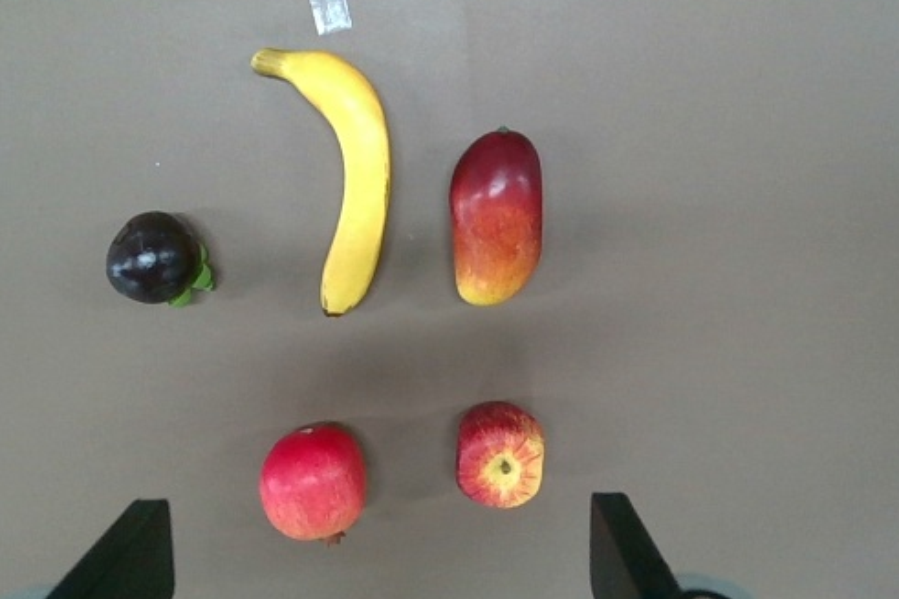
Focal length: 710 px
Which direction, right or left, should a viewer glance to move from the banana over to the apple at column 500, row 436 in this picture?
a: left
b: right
b
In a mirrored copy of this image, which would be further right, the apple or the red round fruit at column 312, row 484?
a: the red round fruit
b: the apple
a
